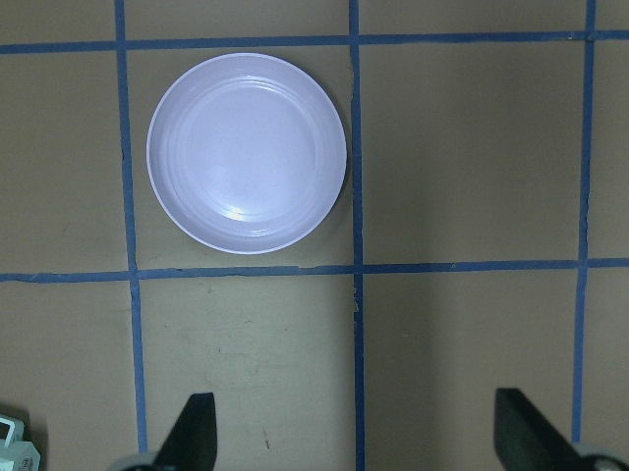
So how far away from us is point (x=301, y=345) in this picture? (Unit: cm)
50 centimeters.
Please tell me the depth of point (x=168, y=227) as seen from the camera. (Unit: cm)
49 centimeters.
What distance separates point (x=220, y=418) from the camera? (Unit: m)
0.51 meters.
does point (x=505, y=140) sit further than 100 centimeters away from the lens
No.
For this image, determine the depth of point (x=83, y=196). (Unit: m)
0.49 meters.
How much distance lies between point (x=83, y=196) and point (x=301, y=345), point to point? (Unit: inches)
11 inches.
